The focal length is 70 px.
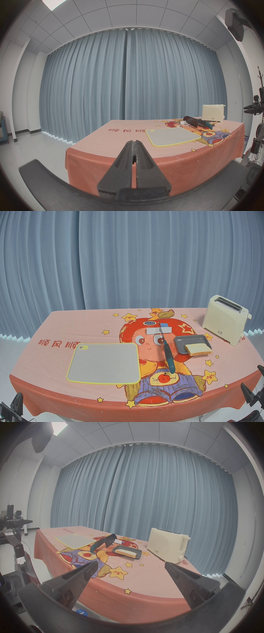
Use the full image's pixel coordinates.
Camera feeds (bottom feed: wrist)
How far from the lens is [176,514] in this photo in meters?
1.07

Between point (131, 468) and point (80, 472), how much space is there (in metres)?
1.56

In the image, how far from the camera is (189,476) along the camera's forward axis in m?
0.92

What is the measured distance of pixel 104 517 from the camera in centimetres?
132.4

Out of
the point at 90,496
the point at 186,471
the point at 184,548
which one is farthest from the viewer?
the point at 90,496

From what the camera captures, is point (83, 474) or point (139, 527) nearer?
point (139, 527)

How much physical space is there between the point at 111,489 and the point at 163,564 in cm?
140.1

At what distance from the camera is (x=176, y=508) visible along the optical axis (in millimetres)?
1058

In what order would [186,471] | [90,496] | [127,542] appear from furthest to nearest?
[90,496] → [186,471] → [127,542]

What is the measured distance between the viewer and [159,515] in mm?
1130

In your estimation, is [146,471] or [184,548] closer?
[184,548]

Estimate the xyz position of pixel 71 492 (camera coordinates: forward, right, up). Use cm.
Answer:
(157.4, -180.1, 101.8)

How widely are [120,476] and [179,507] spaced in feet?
4.10

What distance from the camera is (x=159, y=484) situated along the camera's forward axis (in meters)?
1.09

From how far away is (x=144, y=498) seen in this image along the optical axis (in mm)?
1159

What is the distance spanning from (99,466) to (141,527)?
1.76m

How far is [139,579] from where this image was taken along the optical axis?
0.21 meters

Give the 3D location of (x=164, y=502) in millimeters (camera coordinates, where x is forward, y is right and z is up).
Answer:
(1084, 542, 416)

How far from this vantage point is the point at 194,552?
3.340ft

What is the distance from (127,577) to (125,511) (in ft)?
3.71

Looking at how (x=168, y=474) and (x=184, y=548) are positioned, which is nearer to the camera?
(x=184, y=548)

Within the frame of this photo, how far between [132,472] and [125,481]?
23.8 cm

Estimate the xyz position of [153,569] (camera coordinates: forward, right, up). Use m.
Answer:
(0.271, 0.091, -0.180)
